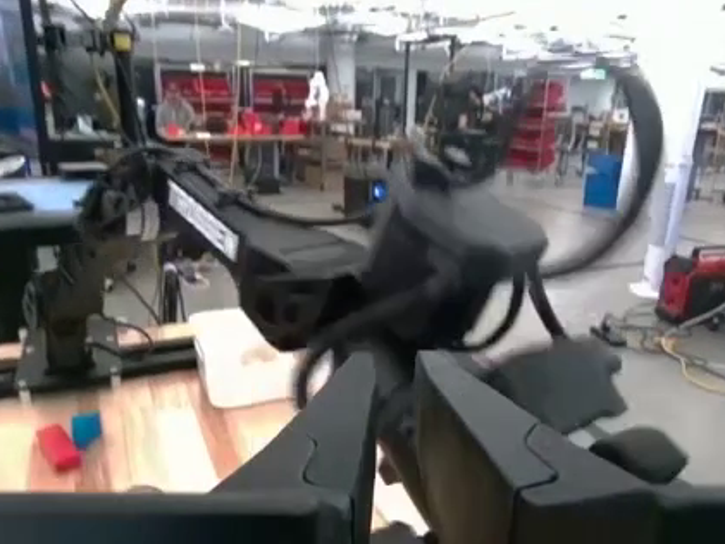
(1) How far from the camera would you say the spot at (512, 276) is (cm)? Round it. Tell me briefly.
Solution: The camera is separated from the spot at (512, 276) by 25 cm.
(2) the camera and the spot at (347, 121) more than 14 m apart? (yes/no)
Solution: No
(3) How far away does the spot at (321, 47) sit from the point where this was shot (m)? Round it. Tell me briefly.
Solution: The camera is separated from the spot at (321, 47) by 5.48 m.
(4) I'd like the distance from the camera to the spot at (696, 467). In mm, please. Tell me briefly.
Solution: The camera is separated from the spot at (696, 467) by 2029 mm.
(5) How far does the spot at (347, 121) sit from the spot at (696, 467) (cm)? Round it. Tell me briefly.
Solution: Measured point to point, the spot at (696, 467) and the spot at (347, 121) are 440 cm apart.
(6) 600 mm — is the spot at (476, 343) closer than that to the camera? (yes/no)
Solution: Yes
